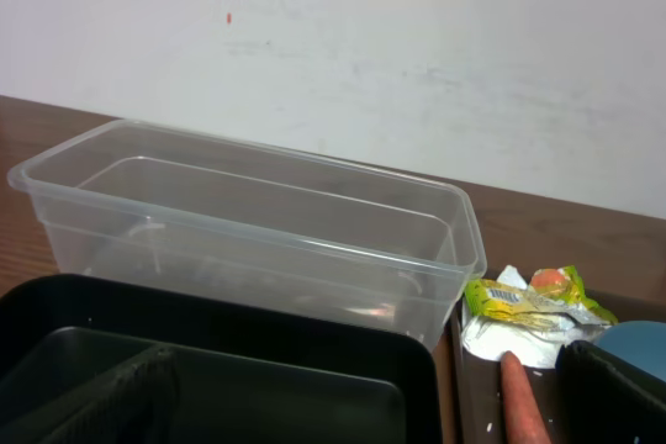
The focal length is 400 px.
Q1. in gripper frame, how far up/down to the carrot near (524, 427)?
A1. Down by 154mm.

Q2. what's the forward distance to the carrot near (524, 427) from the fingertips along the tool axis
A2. 98mm.

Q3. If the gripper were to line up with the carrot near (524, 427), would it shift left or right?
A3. Right.

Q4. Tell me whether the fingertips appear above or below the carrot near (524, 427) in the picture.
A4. Above.

